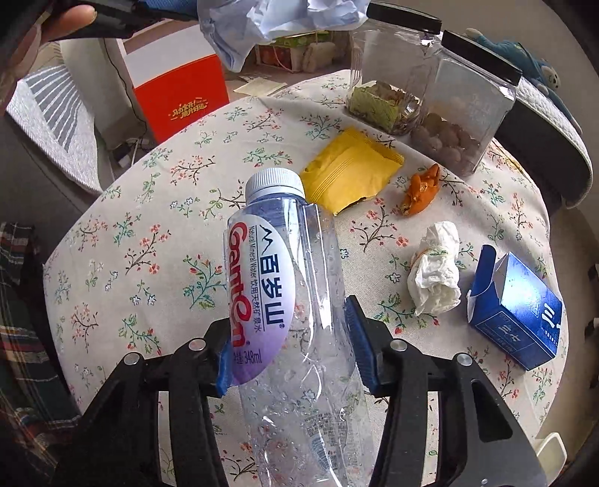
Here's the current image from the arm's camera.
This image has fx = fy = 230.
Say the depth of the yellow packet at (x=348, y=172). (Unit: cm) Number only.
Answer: 19.0
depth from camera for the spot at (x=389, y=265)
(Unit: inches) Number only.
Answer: 6.8
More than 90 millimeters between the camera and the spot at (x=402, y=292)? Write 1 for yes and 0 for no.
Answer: 1
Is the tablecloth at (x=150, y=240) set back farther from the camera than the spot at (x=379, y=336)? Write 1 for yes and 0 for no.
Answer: 1
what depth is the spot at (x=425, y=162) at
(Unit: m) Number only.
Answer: 0.209
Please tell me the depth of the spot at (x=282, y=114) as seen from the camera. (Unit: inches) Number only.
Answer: 10.6
